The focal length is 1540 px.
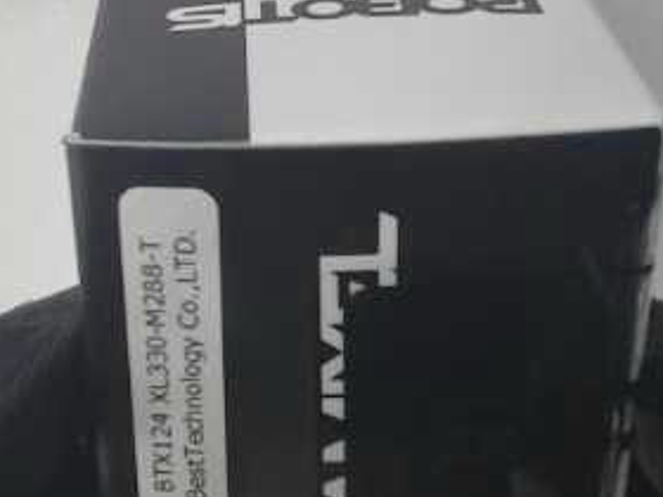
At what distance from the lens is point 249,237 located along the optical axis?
0.395 feet

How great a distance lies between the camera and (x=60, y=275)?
0.186 metres

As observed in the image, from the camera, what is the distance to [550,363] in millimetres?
127

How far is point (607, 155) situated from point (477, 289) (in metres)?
0.015

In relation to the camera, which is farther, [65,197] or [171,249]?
[65,197]

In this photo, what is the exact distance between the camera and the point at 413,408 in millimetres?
129

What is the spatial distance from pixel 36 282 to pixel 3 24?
33 millimetres

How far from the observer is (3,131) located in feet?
0.578

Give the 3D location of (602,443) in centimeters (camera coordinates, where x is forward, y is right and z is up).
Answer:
(13.2, 2.3, -1.7)

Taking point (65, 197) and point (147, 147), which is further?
point (65, 197)

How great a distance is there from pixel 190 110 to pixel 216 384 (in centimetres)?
2.3

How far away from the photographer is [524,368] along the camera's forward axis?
12.7cm

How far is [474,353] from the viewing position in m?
0.127

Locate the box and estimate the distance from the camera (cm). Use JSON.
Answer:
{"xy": [358, 384], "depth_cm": 12.7}

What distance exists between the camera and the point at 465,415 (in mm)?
129

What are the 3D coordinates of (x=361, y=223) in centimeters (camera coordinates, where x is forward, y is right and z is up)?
(12.0, 0.2, 0.2)
